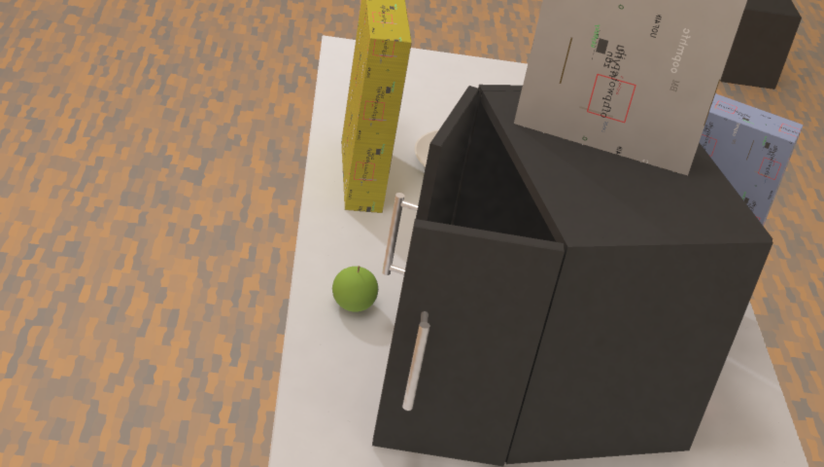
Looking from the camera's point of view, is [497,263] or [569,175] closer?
[497,263]

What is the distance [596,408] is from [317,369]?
34.7 cm

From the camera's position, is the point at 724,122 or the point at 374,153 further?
the point at 374,153

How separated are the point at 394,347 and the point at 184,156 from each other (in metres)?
2.265

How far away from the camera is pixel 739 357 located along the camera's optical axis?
1.673 m

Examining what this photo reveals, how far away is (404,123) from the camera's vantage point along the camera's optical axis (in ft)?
6.690

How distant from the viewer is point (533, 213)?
163.8 cm

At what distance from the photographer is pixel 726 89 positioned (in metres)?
4.359

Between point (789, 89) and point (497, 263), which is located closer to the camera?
point (497, 263)

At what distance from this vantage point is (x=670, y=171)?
1.414 m

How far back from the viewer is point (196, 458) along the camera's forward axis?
2582 mm

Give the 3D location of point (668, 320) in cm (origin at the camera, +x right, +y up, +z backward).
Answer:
(28.2, -9.6, -136.0)

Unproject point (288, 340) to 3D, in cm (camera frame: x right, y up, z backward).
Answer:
(-15.7, -13.4, -155.9)

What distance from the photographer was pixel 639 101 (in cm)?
138.1

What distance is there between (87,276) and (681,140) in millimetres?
1957

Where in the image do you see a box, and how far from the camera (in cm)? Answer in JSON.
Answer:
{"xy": [374, 102], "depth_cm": 170.5}

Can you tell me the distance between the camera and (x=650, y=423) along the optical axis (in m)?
1.460

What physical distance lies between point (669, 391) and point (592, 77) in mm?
374
